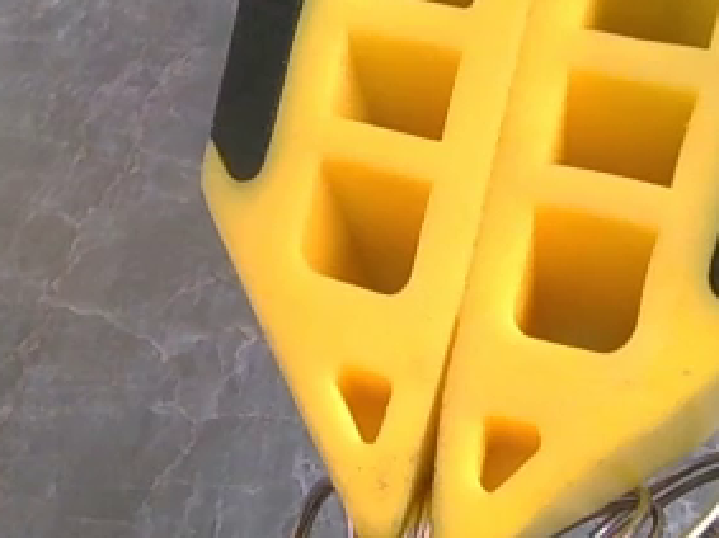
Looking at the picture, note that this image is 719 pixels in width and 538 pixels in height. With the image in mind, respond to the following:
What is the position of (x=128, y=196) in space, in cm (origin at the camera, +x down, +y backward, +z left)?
(-2.4, -32.7, 7.5)

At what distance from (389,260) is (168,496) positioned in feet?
0.585

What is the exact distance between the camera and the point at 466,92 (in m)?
0.083

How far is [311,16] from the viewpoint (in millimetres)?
87

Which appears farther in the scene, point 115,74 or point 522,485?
point 115,74

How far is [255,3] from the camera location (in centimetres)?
8.9

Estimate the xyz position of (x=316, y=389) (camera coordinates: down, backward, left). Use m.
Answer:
(0.010, -0.085, 0.004)

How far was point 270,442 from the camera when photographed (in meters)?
0.267

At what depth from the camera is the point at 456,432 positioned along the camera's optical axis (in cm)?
8.2

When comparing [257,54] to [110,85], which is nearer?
[257,54]

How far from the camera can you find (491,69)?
8.2cm

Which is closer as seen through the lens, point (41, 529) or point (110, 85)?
point (41, 529)

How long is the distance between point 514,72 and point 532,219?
0.040 ft

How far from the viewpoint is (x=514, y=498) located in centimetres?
8.1

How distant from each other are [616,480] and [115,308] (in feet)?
0.756

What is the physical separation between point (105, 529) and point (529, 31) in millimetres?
200

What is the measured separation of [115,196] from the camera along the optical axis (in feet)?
1.072

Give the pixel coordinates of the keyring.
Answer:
[689,516]
